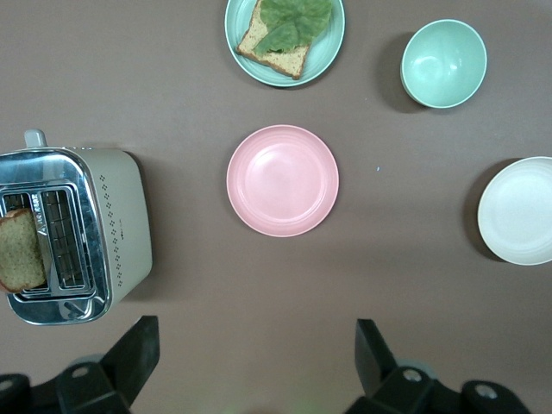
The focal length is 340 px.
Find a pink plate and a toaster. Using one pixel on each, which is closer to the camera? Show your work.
Pink plate: pixel (282, 178), depth ≈ 61.1 cm
Toaster: pixel (83, 193), depth ≈ 44.7 cm
Depths: 44.7 < 61.1
Closer: toaster
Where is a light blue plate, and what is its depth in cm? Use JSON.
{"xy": [324, 49], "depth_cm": 56.1}
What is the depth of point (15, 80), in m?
0.587
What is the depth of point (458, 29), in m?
0.528
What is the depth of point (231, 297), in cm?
65.0
